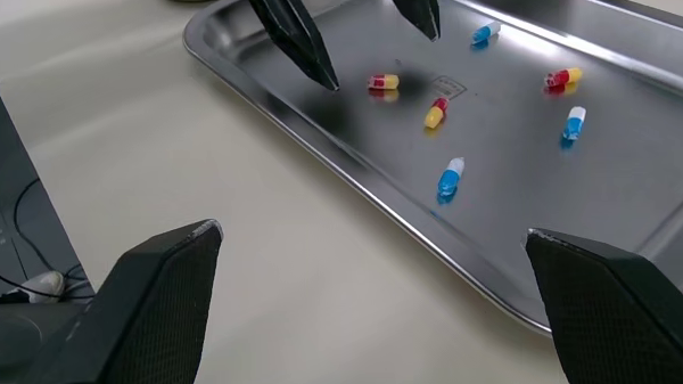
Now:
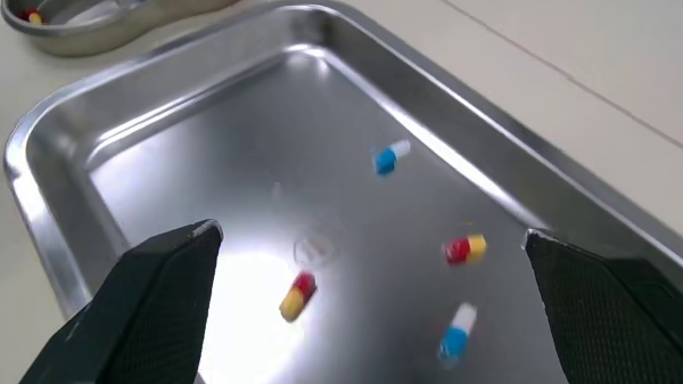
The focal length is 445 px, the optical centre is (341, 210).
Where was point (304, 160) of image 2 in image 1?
[414, 43]
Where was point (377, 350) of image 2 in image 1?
[511, 141]
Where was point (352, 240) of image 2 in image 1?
[470, 84]
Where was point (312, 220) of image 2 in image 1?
[433, 75]
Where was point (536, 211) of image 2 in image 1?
[619, 49]
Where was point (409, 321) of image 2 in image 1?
[532, 124]
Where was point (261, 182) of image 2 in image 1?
[383, 58]
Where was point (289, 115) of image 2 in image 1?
[393, 19]
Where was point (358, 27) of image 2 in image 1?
out of view
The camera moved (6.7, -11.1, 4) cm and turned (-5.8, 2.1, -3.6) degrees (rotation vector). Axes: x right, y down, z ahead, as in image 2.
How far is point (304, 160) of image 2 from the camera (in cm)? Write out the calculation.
Match in image 1: (414, 43)
Lens distortion: small
With the camera's turn undone = (414, 43) rotated by (5.8, -2.1, 3.6) degrees = (412, -5)
Parallax in y = -5 − 160 = -165 px
Pixels from centre = -5 − 210 = -215 px
Depth = (focal length × move down − pixels from centre × move ahead) ÷ parallax = (445 × (-11.1) − (-215) × 4) ÷ (-165) = (-4939.5 − (-860)) ÷ (-165) = -4079.5 ÷ (-165) = 24.7 cm
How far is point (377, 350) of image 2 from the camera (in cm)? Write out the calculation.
Match in image 1: (511, 141)
Lens distortion: small
With the camera's turn undone = (511, 141) rotated by (5.8, -2.1, 3.6) degrees = (501, 106)
Parallax in y = 106 − 350 = -244 px
Pixels from centre = 106 − 210 = -104 px
Depth = (focal length × move down − pixels from centre × move ahead) ÷ parallax = (445 × (-11.1) − (-104) × 4) ÷ (-244) = (-4939.5 − (-416)) ÷ (-244) = -4523.5 ÷ (-244) = 18.5 cm
